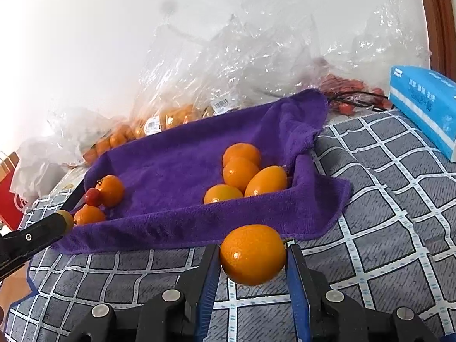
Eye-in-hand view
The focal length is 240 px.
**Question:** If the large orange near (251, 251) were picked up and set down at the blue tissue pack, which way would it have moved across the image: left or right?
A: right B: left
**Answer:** A

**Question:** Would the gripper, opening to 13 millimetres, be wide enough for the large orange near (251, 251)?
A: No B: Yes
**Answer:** A

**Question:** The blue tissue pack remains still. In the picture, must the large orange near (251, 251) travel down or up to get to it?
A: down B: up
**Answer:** B

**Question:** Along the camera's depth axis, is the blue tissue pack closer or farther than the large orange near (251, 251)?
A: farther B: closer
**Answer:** A

